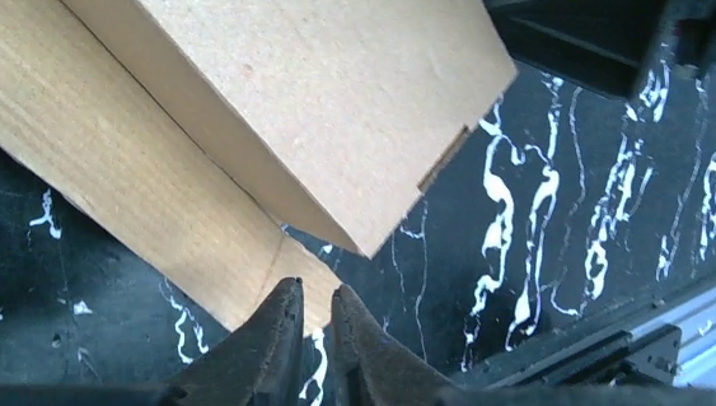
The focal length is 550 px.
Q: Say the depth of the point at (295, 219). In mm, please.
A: Approx. 200mm
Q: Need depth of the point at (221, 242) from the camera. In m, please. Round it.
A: Approx. 0.21m
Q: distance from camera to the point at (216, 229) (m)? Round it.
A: Approx. 0.20m
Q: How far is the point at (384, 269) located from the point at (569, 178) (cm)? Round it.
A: Approx. 14cm
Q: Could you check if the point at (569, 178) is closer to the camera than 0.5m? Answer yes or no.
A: Yes
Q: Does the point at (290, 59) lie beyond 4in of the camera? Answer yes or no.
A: Yes
